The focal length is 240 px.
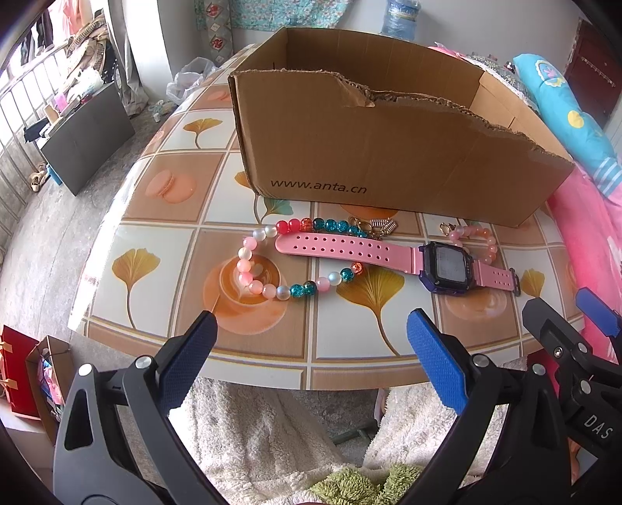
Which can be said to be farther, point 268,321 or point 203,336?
point 268,321

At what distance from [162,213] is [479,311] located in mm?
302

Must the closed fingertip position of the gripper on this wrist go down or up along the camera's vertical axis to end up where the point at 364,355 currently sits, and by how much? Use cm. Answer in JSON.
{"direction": "down", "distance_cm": 3.9}

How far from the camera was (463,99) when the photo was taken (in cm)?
29.8

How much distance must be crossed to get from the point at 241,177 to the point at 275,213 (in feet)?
0.193

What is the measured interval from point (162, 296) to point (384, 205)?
0.204m

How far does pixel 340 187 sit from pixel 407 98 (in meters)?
0.094

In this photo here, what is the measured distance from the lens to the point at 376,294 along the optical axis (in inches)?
6.73

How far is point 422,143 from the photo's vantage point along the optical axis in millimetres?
140

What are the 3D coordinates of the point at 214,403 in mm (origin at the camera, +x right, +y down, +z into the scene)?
(-118, 189, 226)

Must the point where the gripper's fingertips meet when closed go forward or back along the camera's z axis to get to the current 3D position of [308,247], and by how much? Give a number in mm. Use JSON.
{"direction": "forward", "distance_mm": 50}

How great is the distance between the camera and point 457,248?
174 millimetres

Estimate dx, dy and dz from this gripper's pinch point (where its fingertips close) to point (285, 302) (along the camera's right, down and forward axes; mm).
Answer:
(-19, 4, 35)

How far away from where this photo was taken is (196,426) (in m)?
0.203

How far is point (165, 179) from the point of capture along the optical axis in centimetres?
22.0

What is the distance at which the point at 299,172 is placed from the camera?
0.180m

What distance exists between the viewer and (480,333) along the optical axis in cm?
15.2

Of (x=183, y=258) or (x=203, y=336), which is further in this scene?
(x=183, y=258)

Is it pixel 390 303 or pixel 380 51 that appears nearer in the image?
pixel 390 303

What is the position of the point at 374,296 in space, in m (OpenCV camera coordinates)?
(0.045, 0.037, 0.170)

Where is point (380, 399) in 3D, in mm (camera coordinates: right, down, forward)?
(167, 374, 483)

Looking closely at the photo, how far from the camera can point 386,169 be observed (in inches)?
6.64

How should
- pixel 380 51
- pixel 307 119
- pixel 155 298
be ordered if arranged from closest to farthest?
pixel 307 119, pixel 155 298, pixel 380 51

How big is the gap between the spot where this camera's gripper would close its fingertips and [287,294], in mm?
37

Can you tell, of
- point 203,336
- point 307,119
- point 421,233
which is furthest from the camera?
point 421,233

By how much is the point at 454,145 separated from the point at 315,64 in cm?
27.1

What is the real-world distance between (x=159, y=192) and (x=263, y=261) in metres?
0.145
